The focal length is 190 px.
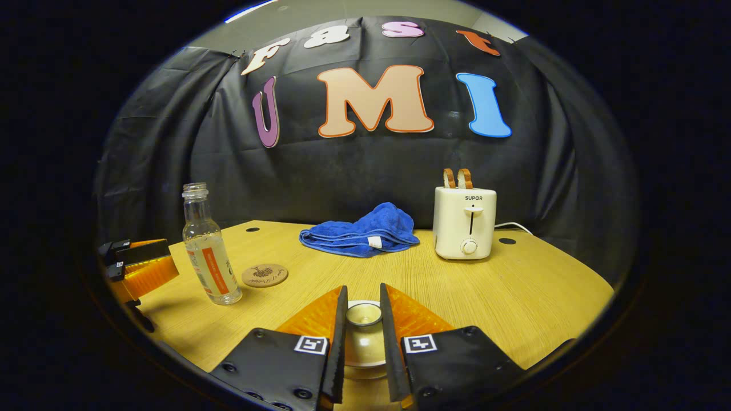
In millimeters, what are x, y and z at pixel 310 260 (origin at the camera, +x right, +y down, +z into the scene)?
(-128, 133, 397)

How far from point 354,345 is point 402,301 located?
1.98 inches

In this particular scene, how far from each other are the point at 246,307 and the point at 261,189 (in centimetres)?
62.7

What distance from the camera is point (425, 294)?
25.9 centimetres

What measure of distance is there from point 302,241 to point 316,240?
1.60 inches

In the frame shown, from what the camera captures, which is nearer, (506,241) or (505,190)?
(506,241)

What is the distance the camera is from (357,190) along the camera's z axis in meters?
0.635

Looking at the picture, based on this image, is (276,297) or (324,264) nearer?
(276,297)

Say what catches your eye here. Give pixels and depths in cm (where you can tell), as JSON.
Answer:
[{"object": "white toaster", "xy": [464, 224], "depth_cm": 35.0}, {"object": "round coaster", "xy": [265, 275], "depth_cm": 28.4}, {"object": "crumpled blue towel", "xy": [360, 234], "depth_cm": 49.6}, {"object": "wooden table", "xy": [514, 286]}, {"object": "teacup lid", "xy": [364, 314], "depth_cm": 10.9}]

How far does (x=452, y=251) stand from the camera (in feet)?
1.216

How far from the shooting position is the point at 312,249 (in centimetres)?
46.3

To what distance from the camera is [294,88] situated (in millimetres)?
538

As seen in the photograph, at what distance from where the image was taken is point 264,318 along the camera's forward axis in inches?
7.04

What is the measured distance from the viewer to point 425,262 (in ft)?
1.252

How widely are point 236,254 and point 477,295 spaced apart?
547mm

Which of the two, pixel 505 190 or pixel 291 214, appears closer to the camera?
pixel 505 190

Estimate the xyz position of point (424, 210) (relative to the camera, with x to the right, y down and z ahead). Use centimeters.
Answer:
(20.4, 0.2, 61.2)

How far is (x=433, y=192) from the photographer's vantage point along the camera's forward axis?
0.586 m
